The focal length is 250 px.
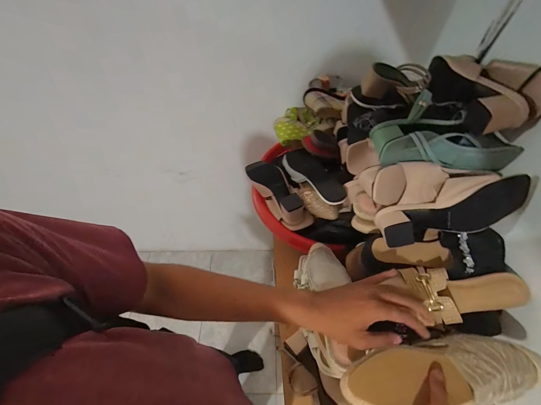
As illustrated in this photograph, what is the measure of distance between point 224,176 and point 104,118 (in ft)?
1.952

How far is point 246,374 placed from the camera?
1168 millimetres

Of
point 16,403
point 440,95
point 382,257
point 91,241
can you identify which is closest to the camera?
point 16,403

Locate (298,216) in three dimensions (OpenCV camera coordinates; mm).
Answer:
(70, 36, 640)

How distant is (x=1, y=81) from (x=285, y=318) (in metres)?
0.536

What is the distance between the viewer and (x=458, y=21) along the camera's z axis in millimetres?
590

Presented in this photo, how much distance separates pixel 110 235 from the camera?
33.9 cm

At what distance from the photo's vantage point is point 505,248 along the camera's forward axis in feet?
1.525

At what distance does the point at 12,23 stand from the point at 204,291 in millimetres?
384

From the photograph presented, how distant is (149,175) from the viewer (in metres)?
1.009

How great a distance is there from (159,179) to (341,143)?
0.750 meters

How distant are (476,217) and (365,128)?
27.3 centimetres

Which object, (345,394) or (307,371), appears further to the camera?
(307,371)

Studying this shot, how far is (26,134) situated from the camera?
47.3cm

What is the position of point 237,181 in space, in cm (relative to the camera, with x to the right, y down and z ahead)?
(-14.2, -9.3, 108.5)

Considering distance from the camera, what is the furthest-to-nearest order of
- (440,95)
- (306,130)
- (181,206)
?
(181,206) > (306,130) > (440,95)

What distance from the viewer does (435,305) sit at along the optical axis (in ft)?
1.334

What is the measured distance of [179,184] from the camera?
106.2 cm

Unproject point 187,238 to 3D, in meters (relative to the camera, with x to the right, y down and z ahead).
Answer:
(-0.429, 0.188, 1.301)

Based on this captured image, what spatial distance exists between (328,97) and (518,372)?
0.636 metres

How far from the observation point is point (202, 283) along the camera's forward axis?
0.379 m

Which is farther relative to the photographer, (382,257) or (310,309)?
(382,257)

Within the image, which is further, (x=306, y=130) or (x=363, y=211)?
(x=306, y=130)
